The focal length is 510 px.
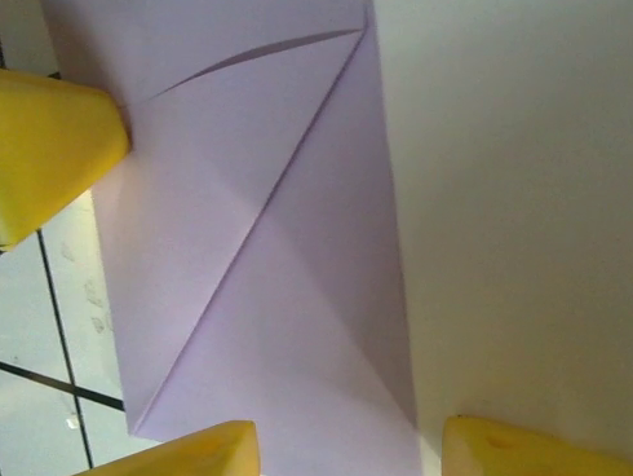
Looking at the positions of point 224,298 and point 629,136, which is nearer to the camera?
point 629,136

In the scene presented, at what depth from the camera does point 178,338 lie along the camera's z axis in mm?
136

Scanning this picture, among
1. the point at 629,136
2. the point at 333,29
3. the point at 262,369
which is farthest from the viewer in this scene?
the point at 262,369

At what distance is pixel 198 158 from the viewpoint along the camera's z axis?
11.8 centimetres

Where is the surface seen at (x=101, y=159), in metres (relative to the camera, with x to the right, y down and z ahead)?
(-0.052, -0.019, 0.125)

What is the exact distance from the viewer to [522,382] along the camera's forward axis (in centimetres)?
8.0

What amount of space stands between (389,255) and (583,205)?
0.109 ft

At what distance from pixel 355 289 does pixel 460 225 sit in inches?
0.99

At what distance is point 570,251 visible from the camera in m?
0.072

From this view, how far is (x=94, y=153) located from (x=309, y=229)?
59 millimetres

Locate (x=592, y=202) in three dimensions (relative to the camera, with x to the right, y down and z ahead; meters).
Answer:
(0.039, -0.005, 0.070)

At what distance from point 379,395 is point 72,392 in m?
0.133

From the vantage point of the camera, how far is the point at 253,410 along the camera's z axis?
0.123 m

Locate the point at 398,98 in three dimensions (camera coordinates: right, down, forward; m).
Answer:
(0.014, -0.023, 0.085)

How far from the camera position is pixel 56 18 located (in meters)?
0.143

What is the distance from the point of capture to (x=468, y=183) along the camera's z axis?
8.0 cm

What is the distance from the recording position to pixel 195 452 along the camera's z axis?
7.8cm

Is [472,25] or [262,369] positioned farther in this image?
[262,369]

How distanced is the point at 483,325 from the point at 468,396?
1.4 centimetres

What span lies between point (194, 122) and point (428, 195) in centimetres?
5.9

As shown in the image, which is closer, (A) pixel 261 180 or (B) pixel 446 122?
(B) pixel 446 122

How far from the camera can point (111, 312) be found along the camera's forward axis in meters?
0.155

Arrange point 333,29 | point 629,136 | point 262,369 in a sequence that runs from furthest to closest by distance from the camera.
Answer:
1. point 262,369
2. point 333,29
3. point 629,136
